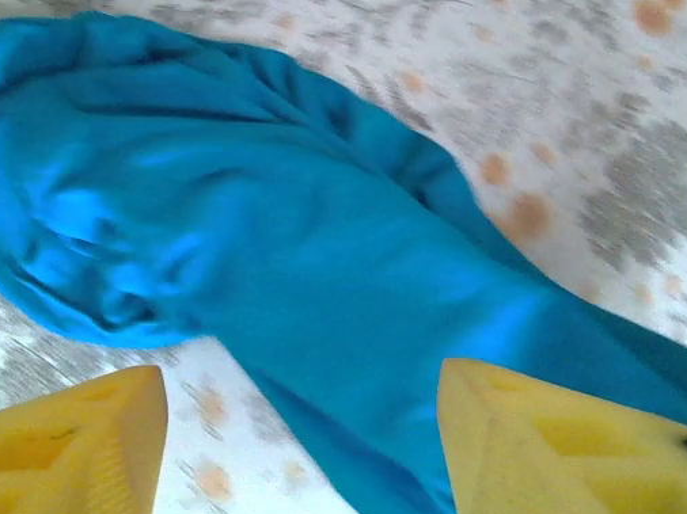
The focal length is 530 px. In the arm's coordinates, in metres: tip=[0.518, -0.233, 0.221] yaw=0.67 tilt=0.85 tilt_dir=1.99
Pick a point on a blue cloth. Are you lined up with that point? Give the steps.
Blue cloth: at (156, 185)
Where the gripper would land, going straight down: (200, 395)
Offset right in the picture ≈ -0.030 m
Offset up in the picture ≈ 0.090 m
Picture right, in the arm's axes = (cos(yaw), sin(yaw)) = (cos(0.67), sin(0.67)) = (0.784, 0.621)
Picture up, in the arm's axes = (-sin(yaw), cos(yaw)) = (-0.621, 0.784)
Move = offset right * picture right + offset up * picture up = -0.030 * (0.784, 0.621) + 0.090 * (-0.621, 0.784) = (-0.079, 0.052) m
Goal = tip + move = (0.518, -0.233) + (-0.079, 0.052) = (0.439, -0.181) m
Length of the move = sqrt((-0.079)^2 + 0.052^2) = 0.095 m
Lined up (within 0.02 m)? 0.095 >= 0.02, so no
